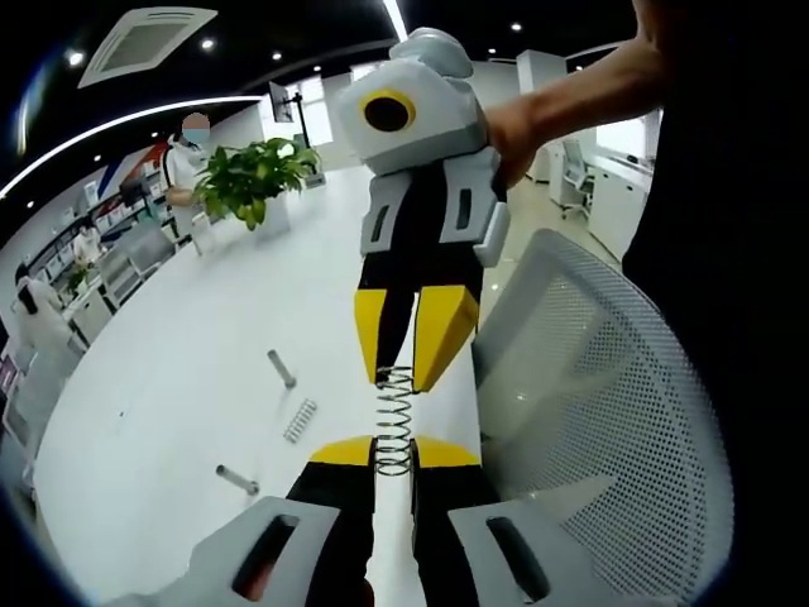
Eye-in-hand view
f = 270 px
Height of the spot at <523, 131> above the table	10 inches
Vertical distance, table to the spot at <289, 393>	0 inches
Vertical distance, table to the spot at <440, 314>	7 inches
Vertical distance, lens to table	10 inches
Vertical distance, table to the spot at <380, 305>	7 inches
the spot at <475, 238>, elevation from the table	8 inches
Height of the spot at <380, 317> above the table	7 inches
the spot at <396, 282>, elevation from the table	7 inches
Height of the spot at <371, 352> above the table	6 inches
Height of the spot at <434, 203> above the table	8 inches
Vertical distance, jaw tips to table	5 inches
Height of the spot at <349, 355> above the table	0 inches
